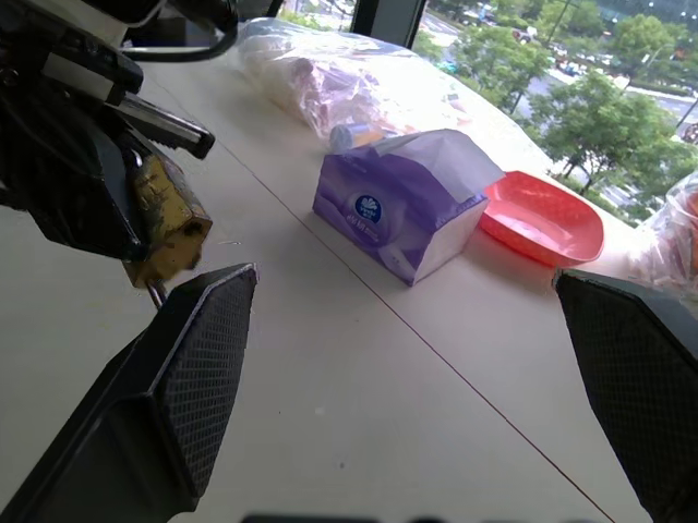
Find the depth of the padlock at (170, 223).
1) 5 cm 2) 11 cm 3) 7 cm 4) 16 cm
Answer: 2
How far back from the lens is point (637, 418)?
1) 12 cm 2) 7 cm
Answer: 2
What depth would a depth sensor at the camera report for point (83, 211)?
1) 11 cm 2) 19 cm
Answer: 1
